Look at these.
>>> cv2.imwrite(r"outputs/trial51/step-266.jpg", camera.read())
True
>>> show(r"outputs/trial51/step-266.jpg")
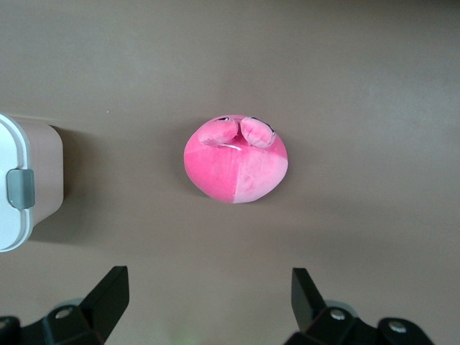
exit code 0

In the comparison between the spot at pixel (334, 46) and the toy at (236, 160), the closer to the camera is the toy at (236, 160).
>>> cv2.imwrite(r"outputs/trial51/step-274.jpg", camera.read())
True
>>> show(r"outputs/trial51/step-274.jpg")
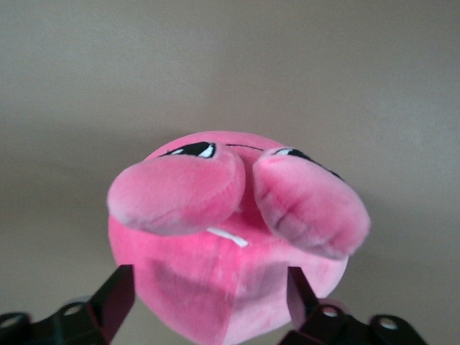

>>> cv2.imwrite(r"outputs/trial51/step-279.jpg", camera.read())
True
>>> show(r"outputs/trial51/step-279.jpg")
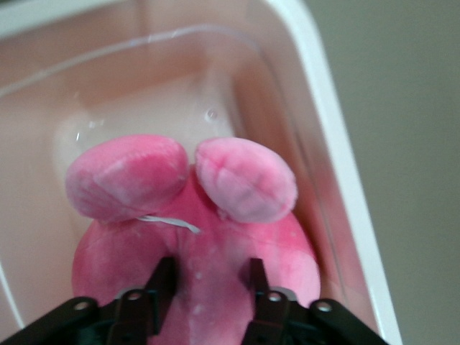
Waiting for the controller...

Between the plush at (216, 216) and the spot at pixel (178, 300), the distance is 5 centimeters.
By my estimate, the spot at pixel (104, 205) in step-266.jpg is 60 centimeters from the camera.
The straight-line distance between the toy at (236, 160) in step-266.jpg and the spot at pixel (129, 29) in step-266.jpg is 34 centimeters.
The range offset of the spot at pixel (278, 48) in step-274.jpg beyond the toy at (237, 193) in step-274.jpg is 15 centimeters.
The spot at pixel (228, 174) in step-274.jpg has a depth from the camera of 11 centimeters.
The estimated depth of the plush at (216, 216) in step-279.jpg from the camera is 16 centimeters.
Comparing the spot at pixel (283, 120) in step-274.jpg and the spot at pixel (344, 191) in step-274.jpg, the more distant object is the spot at pixel (283, 120) in step-274.jpg.
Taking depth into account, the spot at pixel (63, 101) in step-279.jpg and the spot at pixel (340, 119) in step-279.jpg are 22 centimeters apart.
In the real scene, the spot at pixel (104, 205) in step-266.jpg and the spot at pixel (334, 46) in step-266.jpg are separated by 57 centimeters, point to point.
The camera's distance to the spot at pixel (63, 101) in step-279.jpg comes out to 23 centimeters.
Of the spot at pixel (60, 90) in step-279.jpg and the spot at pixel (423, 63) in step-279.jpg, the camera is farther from the spot at pixel (423, 63) in step-279.jpg.
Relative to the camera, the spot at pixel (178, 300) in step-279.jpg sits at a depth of 15 centimeters.
